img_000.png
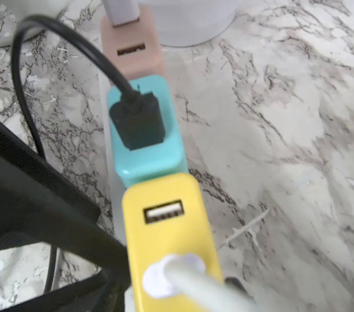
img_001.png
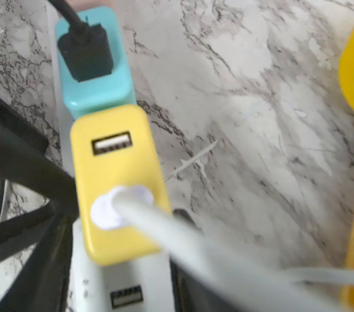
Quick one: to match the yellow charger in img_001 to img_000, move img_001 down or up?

down

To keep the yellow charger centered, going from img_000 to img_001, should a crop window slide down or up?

up

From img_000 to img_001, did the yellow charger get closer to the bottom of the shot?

no

